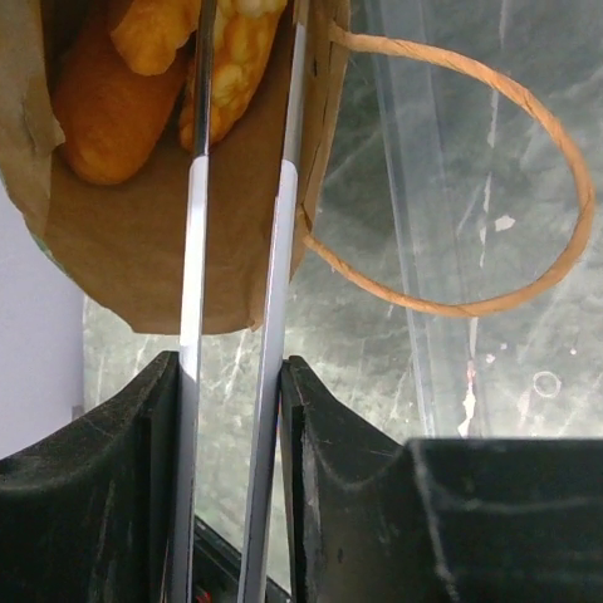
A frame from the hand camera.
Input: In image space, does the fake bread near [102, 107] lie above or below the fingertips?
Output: above
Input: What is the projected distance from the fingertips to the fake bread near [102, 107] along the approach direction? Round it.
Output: approximately 15 cm
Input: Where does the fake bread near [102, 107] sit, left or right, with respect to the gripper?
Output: left
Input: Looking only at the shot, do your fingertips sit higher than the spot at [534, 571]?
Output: yes
